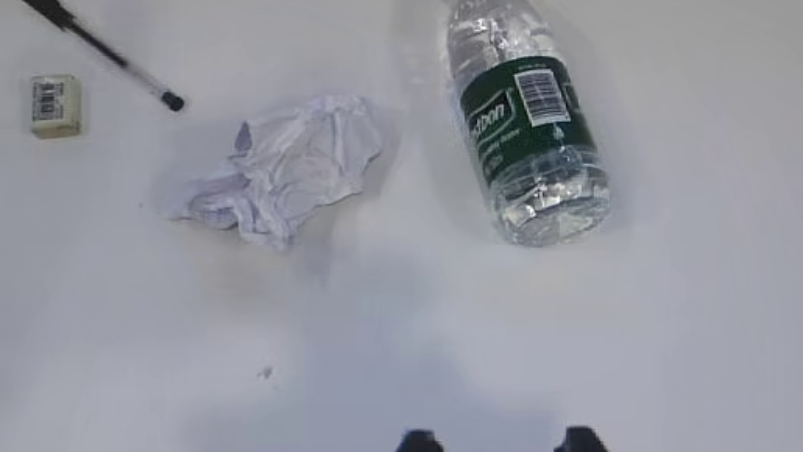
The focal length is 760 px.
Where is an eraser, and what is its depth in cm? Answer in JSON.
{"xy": [55, 103], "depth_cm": 41.2}
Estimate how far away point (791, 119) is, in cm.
46.0
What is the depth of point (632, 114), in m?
0.453
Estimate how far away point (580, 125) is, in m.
0.387
